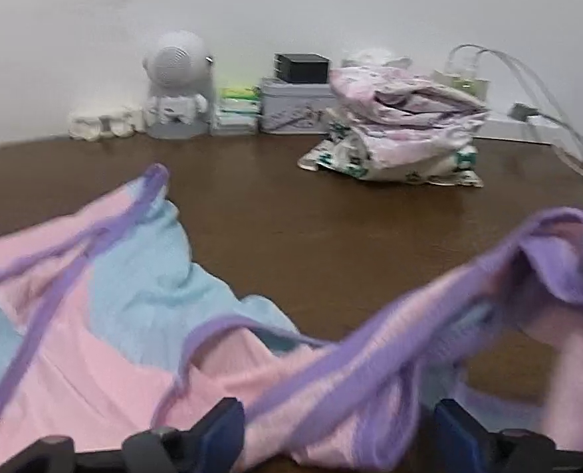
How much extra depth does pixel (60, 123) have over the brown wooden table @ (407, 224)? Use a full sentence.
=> Relative to the camera, pixel (60, 123) is deeper than the brown wooden table @ (407, 224) by 22.8cm.
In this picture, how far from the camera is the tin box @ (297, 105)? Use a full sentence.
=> The tin box @ (297, 105) sits 61.2cm from the camera.
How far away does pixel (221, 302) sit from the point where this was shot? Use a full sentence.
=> The estimated depth of pixel (221, 302) from the camera is 29.4cm.
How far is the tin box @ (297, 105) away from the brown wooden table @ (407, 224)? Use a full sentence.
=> The brown wooden table @ (407, 224) lies at a distance from the tin box @ (297, 105) of about 26.9cm.
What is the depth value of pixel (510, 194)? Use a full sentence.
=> The scene depth at pixel (510, 194) is 48.9cm.
